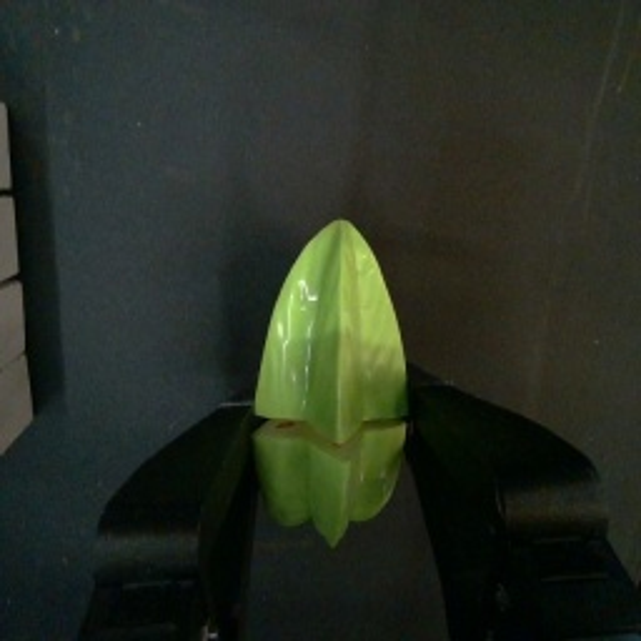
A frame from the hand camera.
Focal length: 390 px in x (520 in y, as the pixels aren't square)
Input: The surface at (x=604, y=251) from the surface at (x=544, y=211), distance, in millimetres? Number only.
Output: 32
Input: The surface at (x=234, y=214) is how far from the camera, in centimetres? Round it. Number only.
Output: 14
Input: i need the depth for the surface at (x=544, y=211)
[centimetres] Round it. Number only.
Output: 16
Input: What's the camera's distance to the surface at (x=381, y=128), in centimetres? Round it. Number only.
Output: 14
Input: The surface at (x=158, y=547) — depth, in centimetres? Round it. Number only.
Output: 7
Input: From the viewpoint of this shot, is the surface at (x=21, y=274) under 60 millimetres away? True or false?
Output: False.
